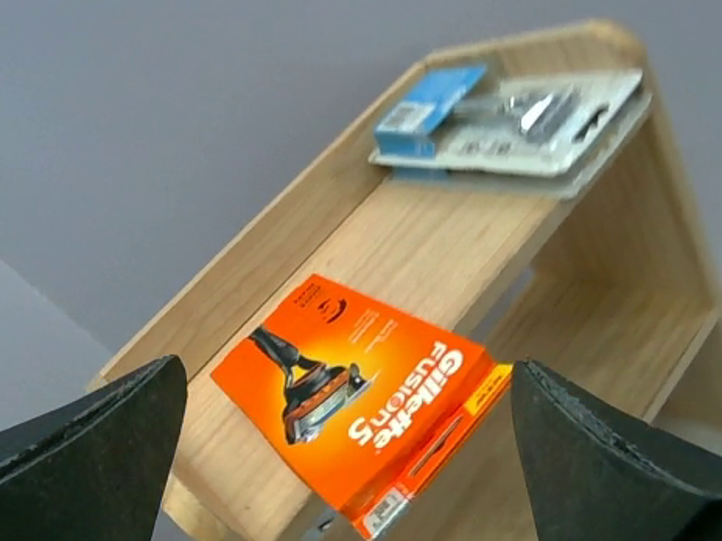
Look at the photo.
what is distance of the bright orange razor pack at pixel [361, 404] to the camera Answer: Approximately 29.8cm
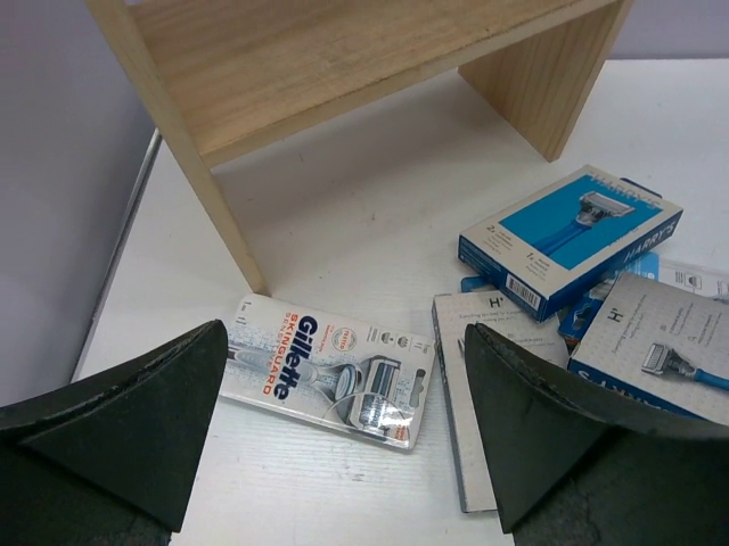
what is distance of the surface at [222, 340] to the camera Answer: Approximately 14.5cm
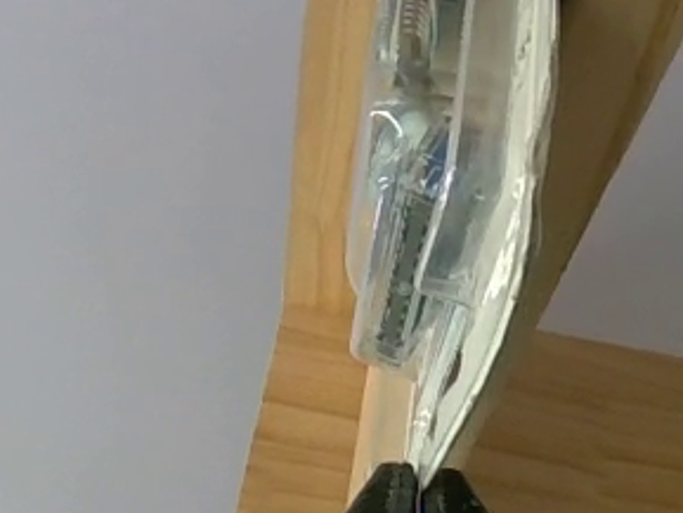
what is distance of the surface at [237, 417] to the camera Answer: Approximately 62.2cm
